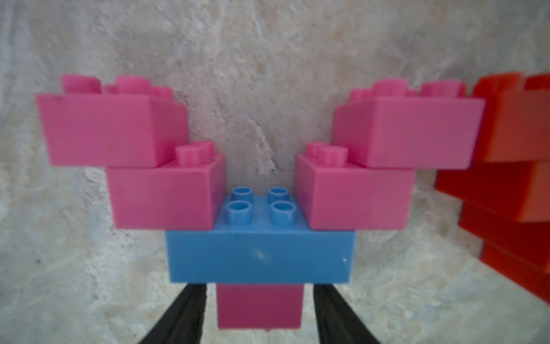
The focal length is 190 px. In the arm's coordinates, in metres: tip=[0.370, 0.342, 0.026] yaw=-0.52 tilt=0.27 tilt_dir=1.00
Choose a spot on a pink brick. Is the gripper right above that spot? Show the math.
Pink brick: at (253, 306)
Going straight down, the gripper lands at: (264, 282)
Error right in the picture ≈ -0.006 m
Error up in the picture ≈ 0.004 m
Picture right, in the arm's axes = (cos(yaw), sin(yaw)) = (cos(-0.52), sin(-0.52)) = (0.868, -0.497)
Picture up, in the arm's axes = (-sin(yaw), cos(yaw)) = (0.497, 0.868)
Move = error right · picture right + error up · picture up = -0.006 · (0.868, -0.497) + 0.004 · (0.497, 0.868) = (-0.003, 0.006) m
Goal = tip + move = (0.370, 0.342) + (-0.003, 0.006) = (0.367, 0.348) m
Distance to move = √((-0.003)² + 0.006²) = 0.007 m
Lined up (within 0.02 m)? 0.007 < 0.02, so yes
